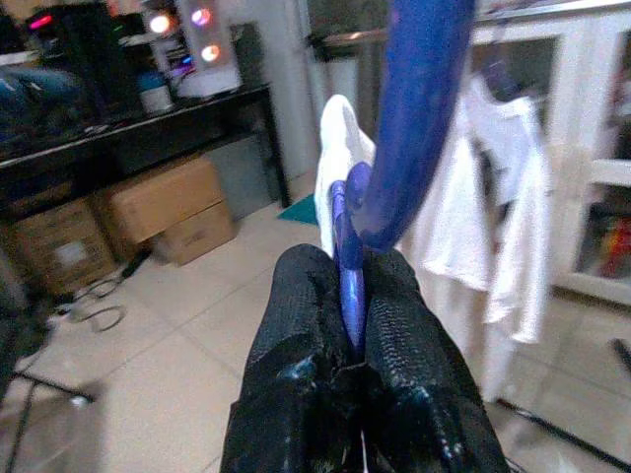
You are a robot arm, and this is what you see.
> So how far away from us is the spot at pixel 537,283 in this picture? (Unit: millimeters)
Depth: 558 mm.
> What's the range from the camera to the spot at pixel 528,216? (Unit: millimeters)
The depth is 529 mm.
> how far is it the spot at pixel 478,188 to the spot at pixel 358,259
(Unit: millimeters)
About 577 mm, straight-line.
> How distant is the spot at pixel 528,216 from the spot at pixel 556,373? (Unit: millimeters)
That's roughly 717 mm.
